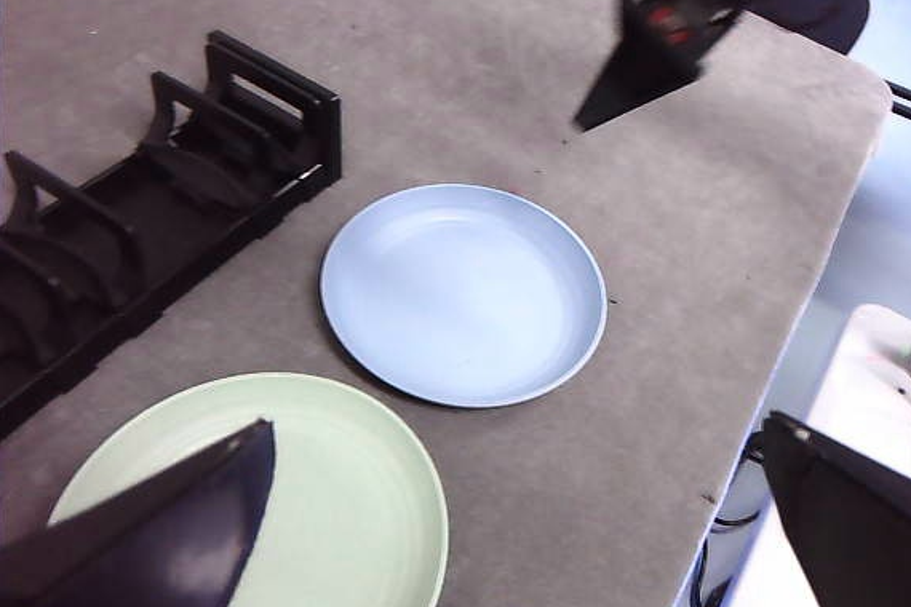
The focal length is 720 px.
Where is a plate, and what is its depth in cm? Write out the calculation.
Position in the image: (461, 291)
Edge pixels: (322, 295), (604, 295)
Span in pixels = 604 - 322 = 282 px
True span ≈ 20.3 cm
Distance = focal length · true span / span in pixels = 720 · 20.3 / 282 = 51.8 cm
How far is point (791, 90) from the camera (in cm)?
79.2
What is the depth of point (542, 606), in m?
0.407
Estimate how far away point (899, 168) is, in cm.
217.8
